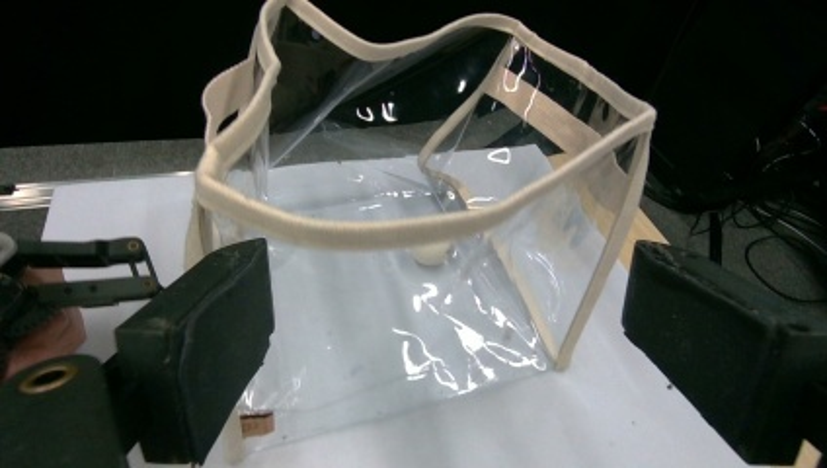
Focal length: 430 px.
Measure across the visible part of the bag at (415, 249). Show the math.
Physical span: about 26.1 cm
Edges: (404, 409), (431, 34)
Span in the image = sqrt((431 - 404)^2 + (409 - 34)^2) = 376 px
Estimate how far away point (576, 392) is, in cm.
32.3
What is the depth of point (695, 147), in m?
1.38
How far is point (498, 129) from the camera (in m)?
0.52
